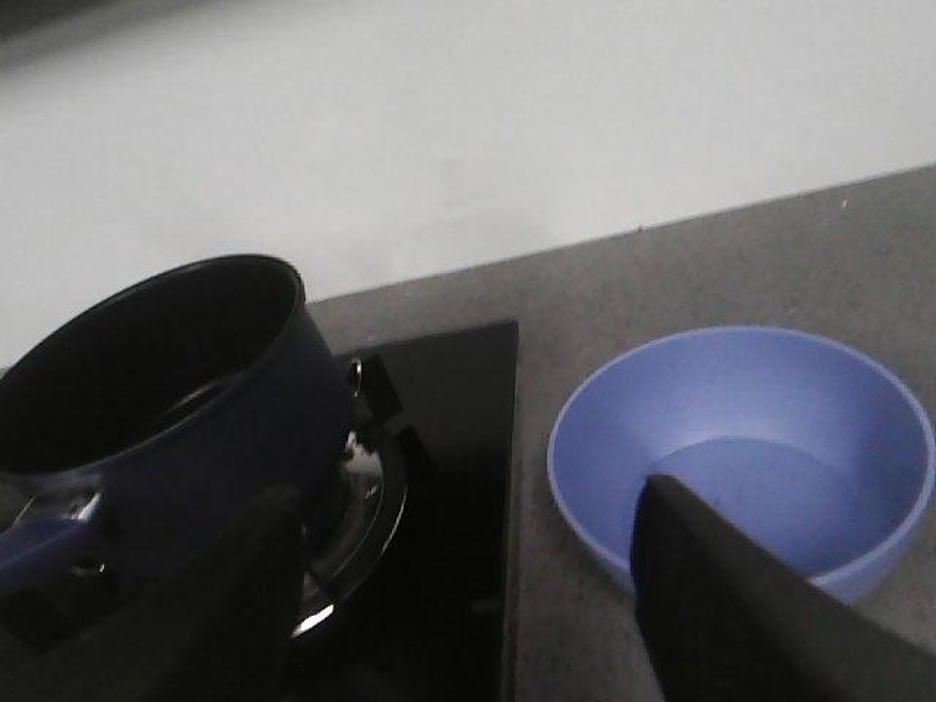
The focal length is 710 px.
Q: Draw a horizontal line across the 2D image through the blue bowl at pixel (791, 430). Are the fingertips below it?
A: yes
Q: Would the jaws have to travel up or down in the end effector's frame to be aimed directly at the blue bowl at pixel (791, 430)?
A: down
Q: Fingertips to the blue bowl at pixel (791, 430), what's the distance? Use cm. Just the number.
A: 28.0
